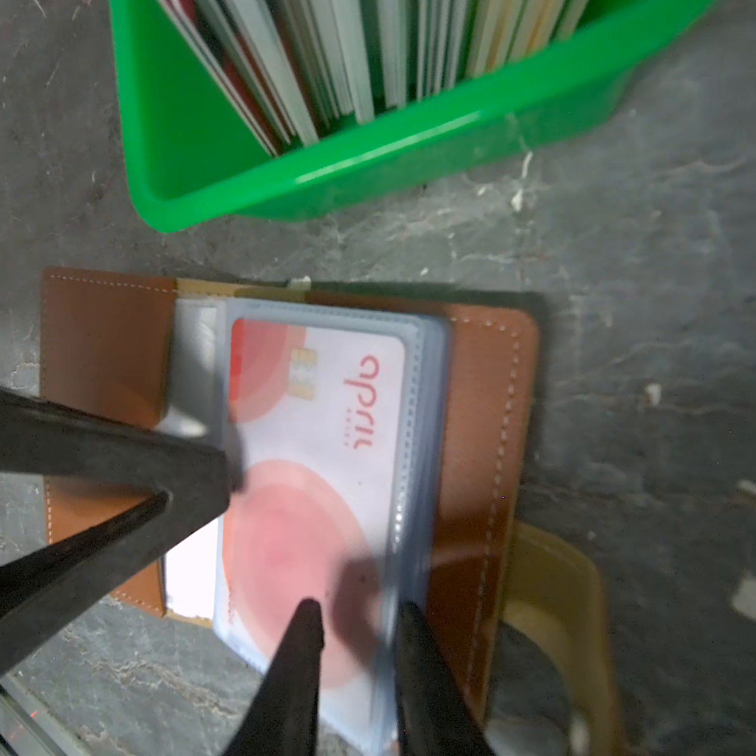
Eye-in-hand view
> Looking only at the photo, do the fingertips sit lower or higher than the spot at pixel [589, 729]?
The fingertips are higher in the photo.
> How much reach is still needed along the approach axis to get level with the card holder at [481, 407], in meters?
Around 0.015 meters forward.
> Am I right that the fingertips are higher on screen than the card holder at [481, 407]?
No.
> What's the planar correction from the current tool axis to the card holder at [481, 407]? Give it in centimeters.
You'd move 2.7 centimeters right and 4.3 centimeters up.
